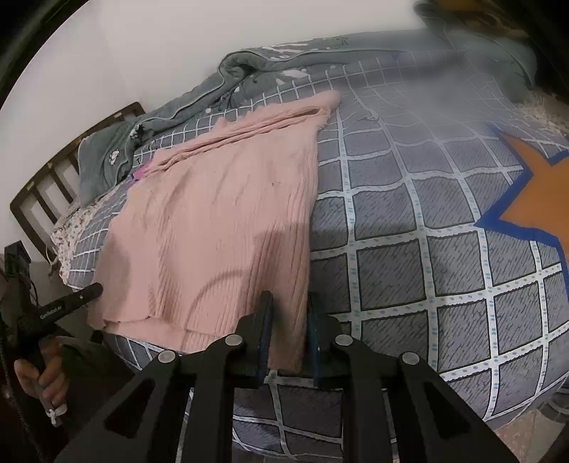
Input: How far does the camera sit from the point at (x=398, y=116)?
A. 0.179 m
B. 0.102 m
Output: A. 0.179 m
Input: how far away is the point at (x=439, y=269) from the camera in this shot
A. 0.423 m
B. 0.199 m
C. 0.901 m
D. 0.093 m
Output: D. 0.093 m
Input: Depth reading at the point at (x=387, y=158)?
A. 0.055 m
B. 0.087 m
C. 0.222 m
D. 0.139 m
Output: D. 0.139 m
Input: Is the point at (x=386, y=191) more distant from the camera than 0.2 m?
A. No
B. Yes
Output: A. No
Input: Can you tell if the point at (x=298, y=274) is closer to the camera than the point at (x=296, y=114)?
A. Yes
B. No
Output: A. Yes
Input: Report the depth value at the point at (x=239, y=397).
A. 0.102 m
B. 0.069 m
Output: A. 0.102 m
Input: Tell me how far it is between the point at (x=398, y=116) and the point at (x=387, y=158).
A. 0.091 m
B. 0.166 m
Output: A. 0.091 m
